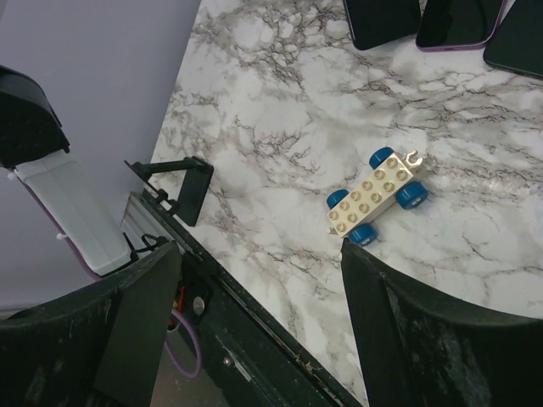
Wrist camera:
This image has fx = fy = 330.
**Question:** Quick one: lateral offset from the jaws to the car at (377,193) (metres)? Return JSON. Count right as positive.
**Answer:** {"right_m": 0.106}

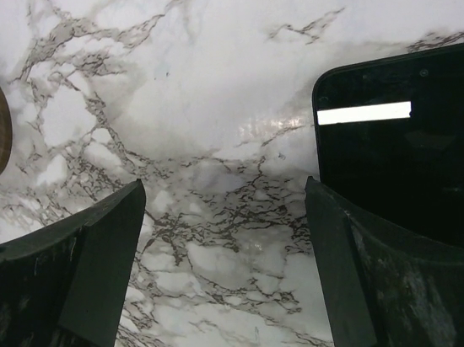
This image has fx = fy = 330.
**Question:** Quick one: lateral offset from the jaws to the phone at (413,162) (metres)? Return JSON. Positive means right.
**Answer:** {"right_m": 0.073}

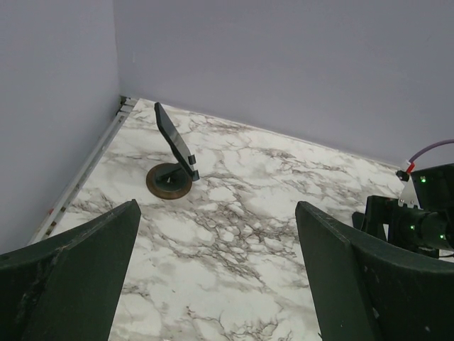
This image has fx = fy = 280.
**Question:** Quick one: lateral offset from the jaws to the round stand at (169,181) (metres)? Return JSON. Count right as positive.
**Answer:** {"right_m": -0.115}

